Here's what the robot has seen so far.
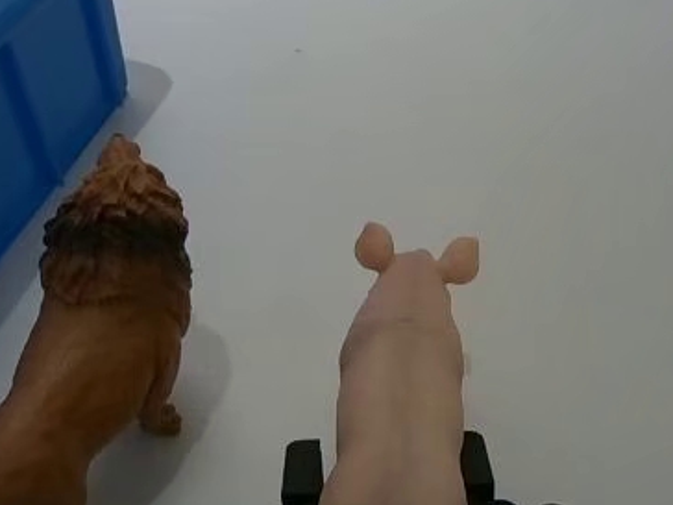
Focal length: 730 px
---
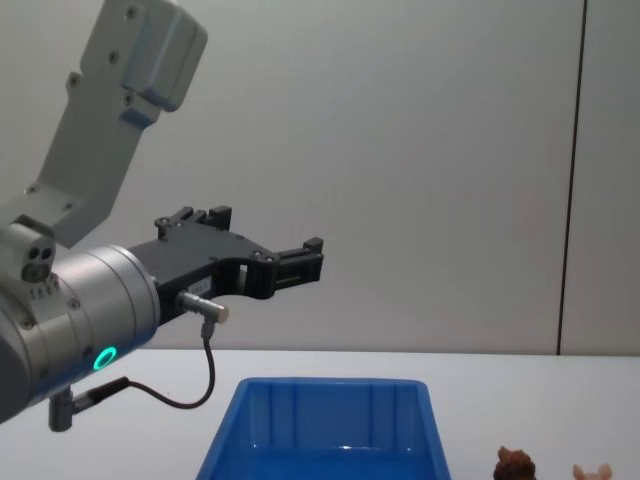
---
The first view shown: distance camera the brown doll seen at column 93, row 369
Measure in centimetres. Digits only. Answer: 15.0
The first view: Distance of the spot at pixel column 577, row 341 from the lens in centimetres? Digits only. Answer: 21.9
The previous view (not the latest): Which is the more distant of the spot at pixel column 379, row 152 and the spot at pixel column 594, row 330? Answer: spot at pixel column 379, row 152
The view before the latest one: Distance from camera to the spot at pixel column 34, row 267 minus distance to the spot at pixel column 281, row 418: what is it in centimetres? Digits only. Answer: 3.2
